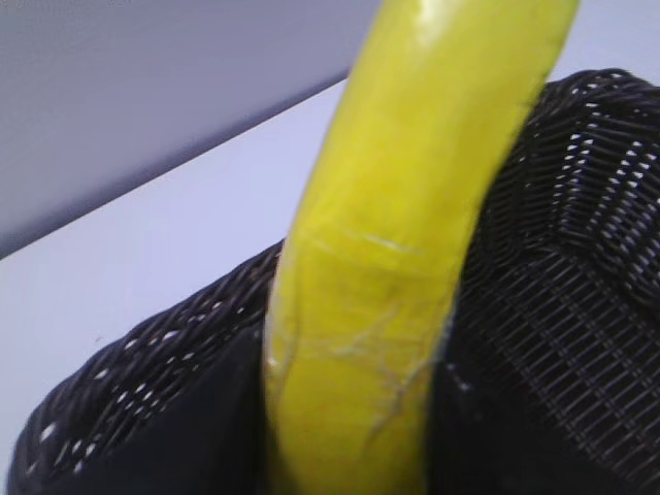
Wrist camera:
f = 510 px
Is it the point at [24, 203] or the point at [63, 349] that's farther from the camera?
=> point at [24, 203]
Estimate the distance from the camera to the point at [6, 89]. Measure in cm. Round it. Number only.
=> 29
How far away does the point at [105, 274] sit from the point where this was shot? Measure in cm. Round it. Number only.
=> 28
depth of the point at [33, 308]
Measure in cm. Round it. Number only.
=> 27
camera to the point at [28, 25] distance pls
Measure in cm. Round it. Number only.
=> 28
